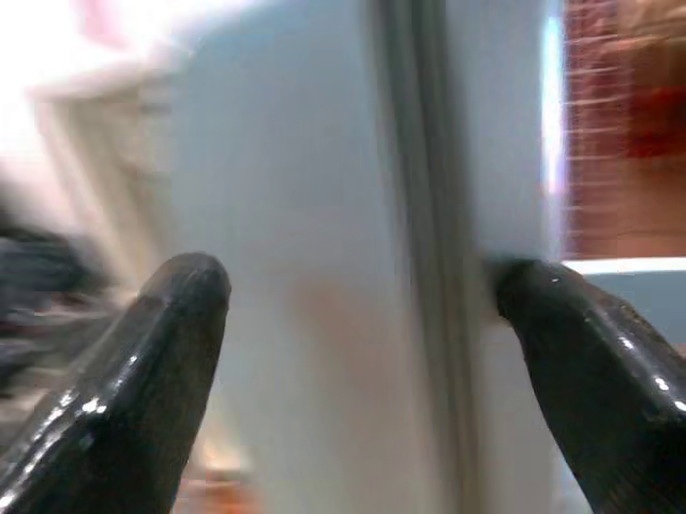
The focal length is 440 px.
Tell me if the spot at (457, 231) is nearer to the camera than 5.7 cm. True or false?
false

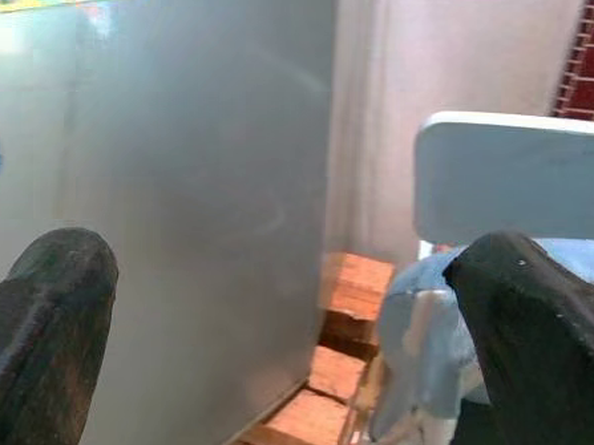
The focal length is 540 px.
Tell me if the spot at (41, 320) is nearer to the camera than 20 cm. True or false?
true

